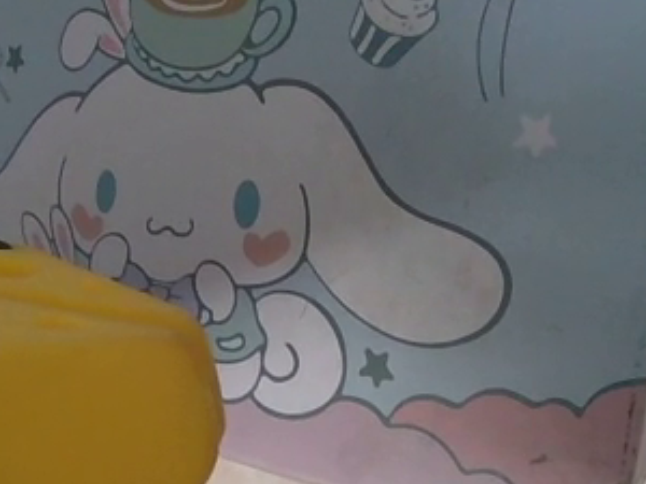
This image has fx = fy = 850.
Check whether the point at (209, 383) lies at a greater depth than the point at (414, 364). True or false?

False.

Say whether the point at (330, 143) is located less than 21 centimetres from the camera that shot this. True or false?

True.

Depth of the point at (29, 252) from the viewer in centimetres? A rough figure will do. Number only.

10

depth of the point at (429, 375)
(Unit: centimetres) A rough figure will do. Number only.

13

Need depth of the point at (560, 115) from the camera. (Unit: centimetres) A rough figure will do. Number only.

12

Compute the norm of the vector from the point at (141, 433) to the point at (560, 115). (Unit: centimetres) A rough figure will do. Number only.

8

Tell me the distance from the camera to the point at (141, 433). (Unit: centimetres) A rough figure will do. Number only.

8

Could you tell me how far apart the point at (414, 364) and the point at (330, 143) really are in centimetres? A rough figure will do. Number only.

4

